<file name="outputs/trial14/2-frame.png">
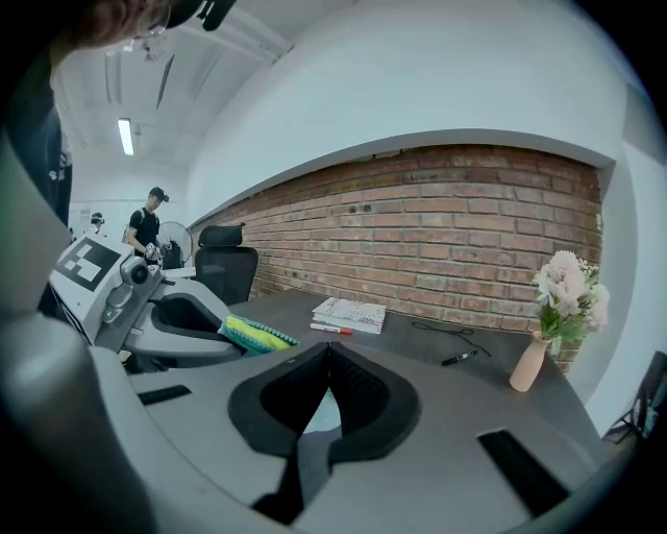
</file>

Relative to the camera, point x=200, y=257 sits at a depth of 87.6 centimeters.
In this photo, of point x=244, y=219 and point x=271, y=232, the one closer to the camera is point x=271, y=232.
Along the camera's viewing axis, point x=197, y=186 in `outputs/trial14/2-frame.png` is 201.9 centimeters out.
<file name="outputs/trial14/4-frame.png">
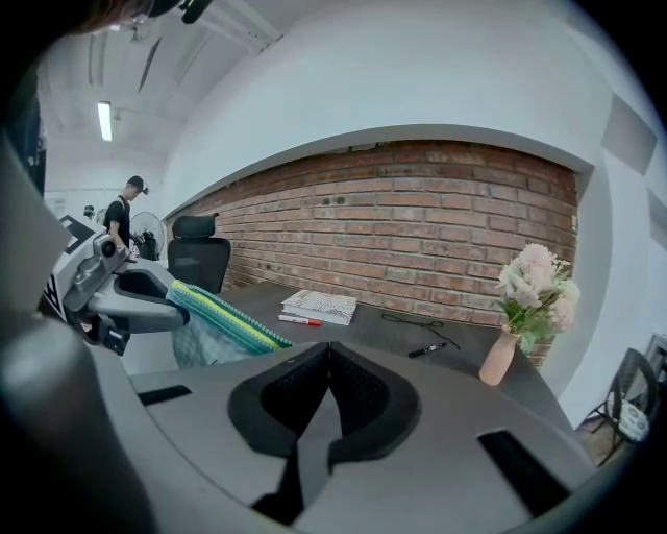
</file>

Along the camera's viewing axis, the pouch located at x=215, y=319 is 10.6 centimeters out.
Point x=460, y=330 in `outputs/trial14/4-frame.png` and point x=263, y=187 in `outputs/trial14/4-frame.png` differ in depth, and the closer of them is point x=460, y=330 in `outputs/trial14/4-frame.png`.
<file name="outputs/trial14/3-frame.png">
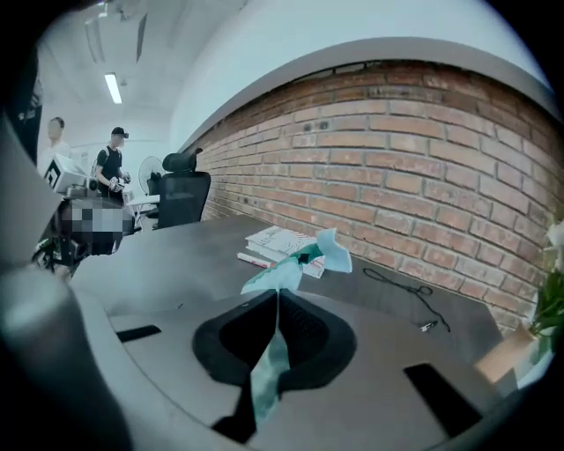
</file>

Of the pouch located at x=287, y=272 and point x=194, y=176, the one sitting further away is point x=194, y=176.
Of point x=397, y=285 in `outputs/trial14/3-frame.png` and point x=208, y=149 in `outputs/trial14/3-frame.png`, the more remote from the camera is point x=208, y=149 in `outputs/trial14/3-frame.png`.
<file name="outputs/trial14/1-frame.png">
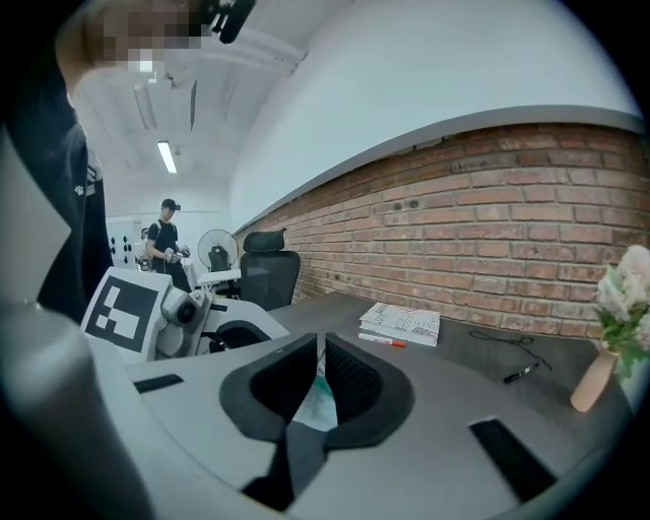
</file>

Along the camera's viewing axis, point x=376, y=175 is 65.3 centimeters out.
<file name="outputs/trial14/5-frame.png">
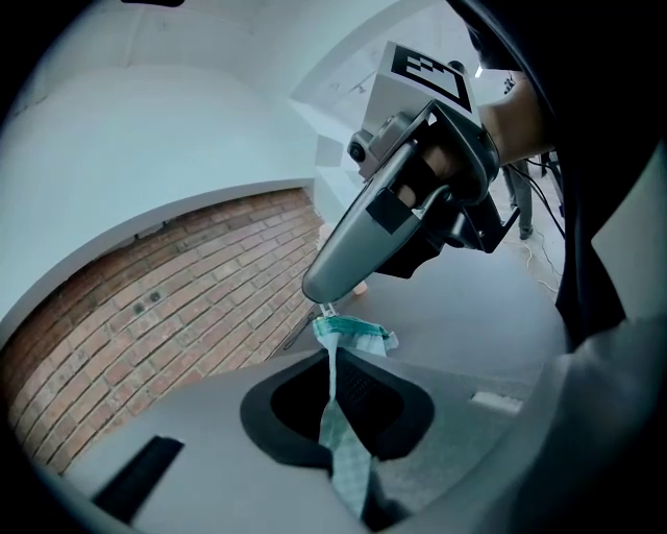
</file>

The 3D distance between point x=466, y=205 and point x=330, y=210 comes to 109.3 centimeters.
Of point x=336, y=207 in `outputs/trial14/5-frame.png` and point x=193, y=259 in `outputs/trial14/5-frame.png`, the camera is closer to point x=193, y=259 in `outputs/trial14/5-frame.png`.
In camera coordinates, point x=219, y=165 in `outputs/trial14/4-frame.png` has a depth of 89.1 centimeters.
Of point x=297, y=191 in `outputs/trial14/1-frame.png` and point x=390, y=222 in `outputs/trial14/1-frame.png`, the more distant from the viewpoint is point x=297, y=191 in `outputs/trial14/1-frame.png`.
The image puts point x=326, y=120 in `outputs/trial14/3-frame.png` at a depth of 39.9 centimeters.
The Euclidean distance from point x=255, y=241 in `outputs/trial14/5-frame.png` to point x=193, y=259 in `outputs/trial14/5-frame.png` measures 29.4 centimeters.
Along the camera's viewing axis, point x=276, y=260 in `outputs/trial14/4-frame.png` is 88.6 centimeters out.
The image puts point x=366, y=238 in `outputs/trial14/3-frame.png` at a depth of 39.9 centimeters.
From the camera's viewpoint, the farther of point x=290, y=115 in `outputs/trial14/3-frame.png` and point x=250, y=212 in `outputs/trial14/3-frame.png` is point x=250, y=212 in `outputs/trial14/3-frame.png`.
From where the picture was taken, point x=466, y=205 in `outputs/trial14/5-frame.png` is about 7.9 centimeters away.
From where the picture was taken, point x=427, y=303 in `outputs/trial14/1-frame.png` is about 53.6 centimeters away.
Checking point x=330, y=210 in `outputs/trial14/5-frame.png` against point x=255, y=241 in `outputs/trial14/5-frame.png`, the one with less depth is point x=255, y=241 in `outputs/trial14/5-frame.png`.
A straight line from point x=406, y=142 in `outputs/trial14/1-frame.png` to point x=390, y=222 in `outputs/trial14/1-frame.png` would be 33.2 centimeters long.
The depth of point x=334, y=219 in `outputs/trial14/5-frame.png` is 112.3 centimeters.
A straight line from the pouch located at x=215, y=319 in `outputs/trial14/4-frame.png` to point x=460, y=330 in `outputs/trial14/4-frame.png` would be 66.8 centimeters long.
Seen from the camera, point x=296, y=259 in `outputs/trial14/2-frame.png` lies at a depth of 94.6 centimeters.
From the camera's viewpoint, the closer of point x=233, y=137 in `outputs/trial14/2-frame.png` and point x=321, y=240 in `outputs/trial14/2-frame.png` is point x=321, y=240 in `outputs/trial14/2-frame.png`.
